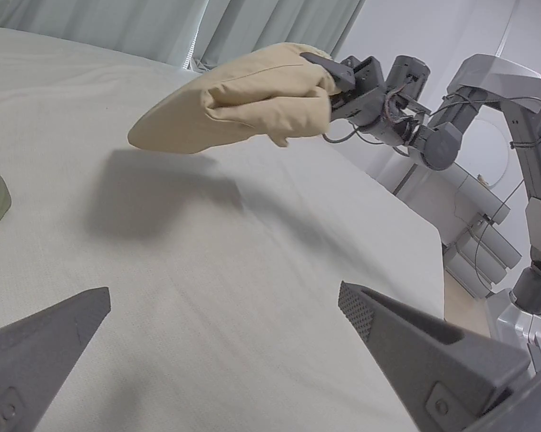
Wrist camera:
The z-distance from the camera to point x=310, y=215 is fifty-one centimetres.
In this image, the depth of point x=76, y=26 is roughly sixty-one centimetres.
Seen from the camera, of point x=378, y=75 and point x=381, y=50 the further one is point x=381, y=50.
Point x=438, y=151 has a depth from the camera of thirty-three centimetres.
The distance from the camera to point x=387, y=175 is two hundred forty-seven centimetres.
